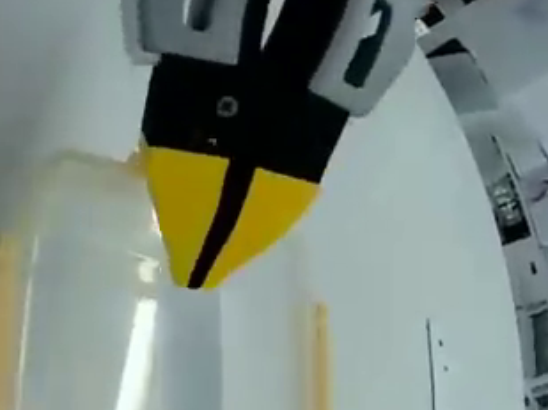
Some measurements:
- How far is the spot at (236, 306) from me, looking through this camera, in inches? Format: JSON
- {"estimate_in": 7.7}
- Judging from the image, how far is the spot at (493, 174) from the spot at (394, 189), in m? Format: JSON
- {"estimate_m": 3.004}
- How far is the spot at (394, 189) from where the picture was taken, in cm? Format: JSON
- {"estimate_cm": 41.1}
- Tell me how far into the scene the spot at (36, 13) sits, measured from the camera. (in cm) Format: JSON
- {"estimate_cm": 19.4}
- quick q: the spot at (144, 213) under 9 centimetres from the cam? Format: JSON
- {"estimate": false}
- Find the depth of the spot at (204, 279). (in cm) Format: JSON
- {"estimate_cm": 11.1}
